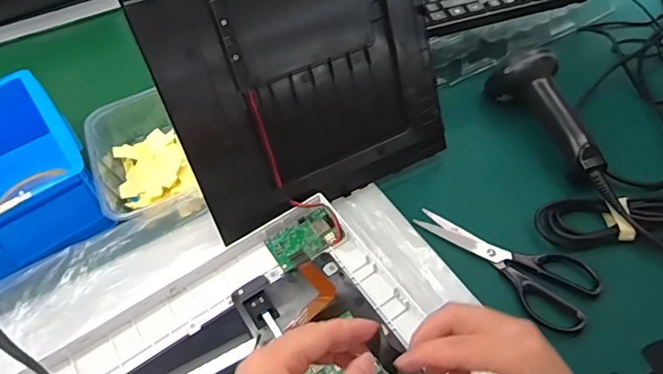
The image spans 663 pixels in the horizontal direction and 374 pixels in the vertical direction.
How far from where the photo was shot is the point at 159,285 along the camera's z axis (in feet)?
1.434

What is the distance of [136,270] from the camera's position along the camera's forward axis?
455 mm

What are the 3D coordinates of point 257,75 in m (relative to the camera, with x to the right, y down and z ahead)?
(-0.061, -0.092, 0.400)

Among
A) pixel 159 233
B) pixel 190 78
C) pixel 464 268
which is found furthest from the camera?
pixel 159 233

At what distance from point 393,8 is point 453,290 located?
25.0 cm

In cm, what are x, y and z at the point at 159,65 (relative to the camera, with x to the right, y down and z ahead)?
(-12.7, -9.1, 36.5)

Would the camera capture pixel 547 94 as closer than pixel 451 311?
No

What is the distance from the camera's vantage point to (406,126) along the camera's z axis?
476 millimetres

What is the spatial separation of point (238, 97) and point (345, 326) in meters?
0.215

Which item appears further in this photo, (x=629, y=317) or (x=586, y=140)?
(x=586, y=140)

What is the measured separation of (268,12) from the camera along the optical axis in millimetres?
384

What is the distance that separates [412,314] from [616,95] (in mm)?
353

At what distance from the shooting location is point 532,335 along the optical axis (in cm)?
25.0

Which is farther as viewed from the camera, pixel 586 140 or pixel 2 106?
pixel 2 106

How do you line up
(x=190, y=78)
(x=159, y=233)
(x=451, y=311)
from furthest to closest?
(x=159, y=233), (x=190, y=78), (x=451, y=311)

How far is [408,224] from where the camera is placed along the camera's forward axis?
1.494 feet

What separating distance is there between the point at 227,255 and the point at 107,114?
0.226m

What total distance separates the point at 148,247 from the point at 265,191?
12.7cm

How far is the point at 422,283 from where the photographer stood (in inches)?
16.38

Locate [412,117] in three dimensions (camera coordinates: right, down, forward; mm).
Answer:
(80, -69, 472)

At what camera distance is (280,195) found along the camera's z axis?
446mm

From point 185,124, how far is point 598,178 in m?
0.372

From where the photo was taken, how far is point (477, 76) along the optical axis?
1.857ft
